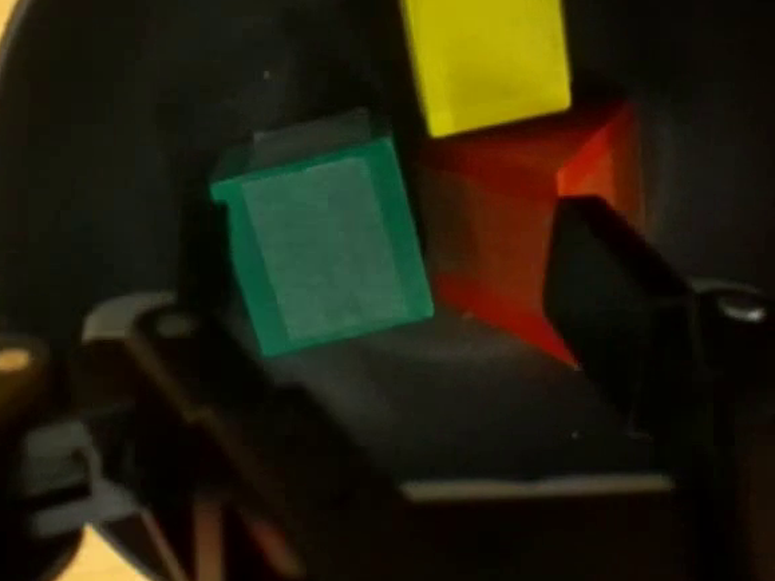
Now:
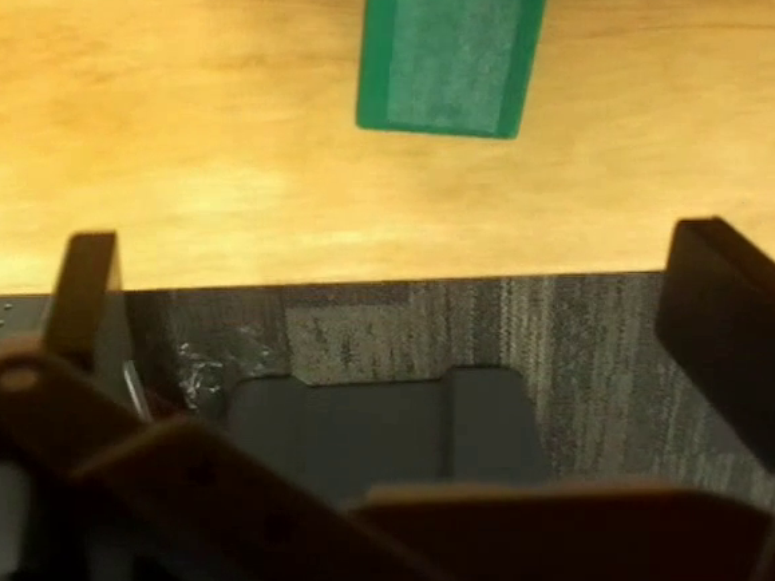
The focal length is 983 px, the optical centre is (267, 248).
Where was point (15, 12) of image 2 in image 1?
out of view
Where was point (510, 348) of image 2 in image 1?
out of view
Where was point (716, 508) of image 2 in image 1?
on the gripper
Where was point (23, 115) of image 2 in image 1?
out of view
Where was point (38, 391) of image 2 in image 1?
on the gripper
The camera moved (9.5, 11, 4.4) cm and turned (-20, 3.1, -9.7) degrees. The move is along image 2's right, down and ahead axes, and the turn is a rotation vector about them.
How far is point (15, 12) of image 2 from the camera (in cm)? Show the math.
Same point in image 1: out of view, so can't triangulate
Depth: about 25.5 cm
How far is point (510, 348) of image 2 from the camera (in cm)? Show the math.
Same point in image 1: out of view, so can't triangulate
Depth: about 123.3 cm
